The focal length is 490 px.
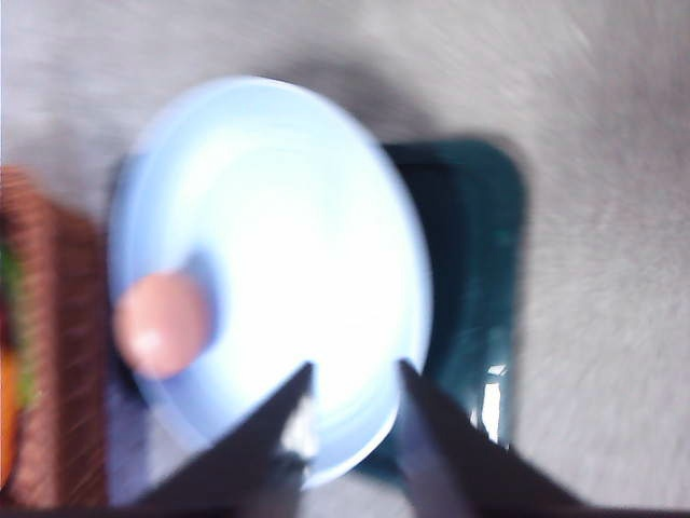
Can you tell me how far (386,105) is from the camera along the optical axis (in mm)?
224

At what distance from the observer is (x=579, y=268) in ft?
0.61

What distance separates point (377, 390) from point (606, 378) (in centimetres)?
9.3

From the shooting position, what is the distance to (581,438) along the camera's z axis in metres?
0.19

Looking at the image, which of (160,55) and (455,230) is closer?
(455,230)

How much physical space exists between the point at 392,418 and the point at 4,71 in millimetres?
429

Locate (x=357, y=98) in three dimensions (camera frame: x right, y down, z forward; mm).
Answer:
(1, -75, 232)

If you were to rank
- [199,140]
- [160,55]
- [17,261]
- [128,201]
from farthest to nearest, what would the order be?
[17,261]
[160,55]
[128,201]
[199,140]

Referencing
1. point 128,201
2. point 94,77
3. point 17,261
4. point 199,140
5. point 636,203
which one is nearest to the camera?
point 636,203

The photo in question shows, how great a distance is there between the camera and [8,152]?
0.41 metres

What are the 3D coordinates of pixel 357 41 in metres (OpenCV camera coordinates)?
(0.001, -0.101, 0.230)

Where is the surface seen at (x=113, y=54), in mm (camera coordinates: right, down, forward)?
(-160, -135, 326)

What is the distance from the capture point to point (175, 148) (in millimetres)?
262

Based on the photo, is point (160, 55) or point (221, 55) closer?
point (221, 55)

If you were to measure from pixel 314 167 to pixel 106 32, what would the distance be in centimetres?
20.9

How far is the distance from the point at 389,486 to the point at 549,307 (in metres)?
0.11

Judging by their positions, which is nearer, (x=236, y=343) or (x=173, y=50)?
(x=236, y=343)

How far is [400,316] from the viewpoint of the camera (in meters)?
0.21

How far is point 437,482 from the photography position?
0.08 m

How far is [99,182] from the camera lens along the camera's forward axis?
13.44 inches

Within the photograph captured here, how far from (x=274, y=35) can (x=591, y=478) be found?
0.25m

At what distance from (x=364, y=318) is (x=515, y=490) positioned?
0.530 feet

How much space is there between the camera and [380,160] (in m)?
0.19
